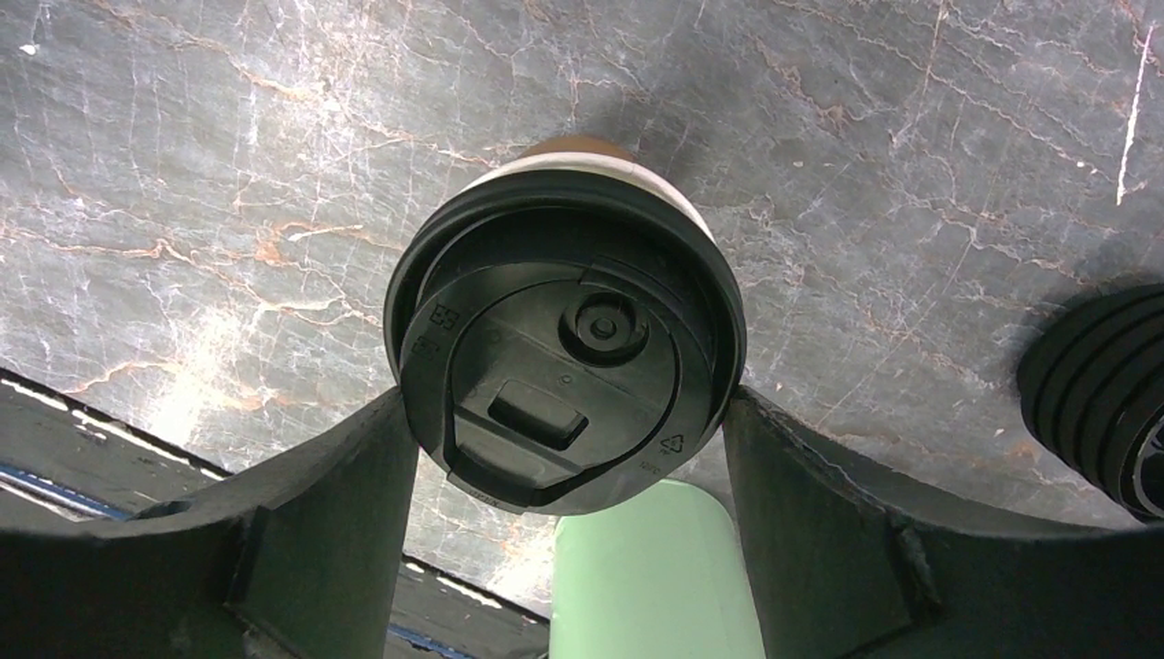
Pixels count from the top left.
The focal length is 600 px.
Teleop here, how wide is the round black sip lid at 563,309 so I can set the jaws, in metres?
Approx. 0.077 m
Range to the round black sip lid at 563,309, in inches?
Approx. 4.8 in
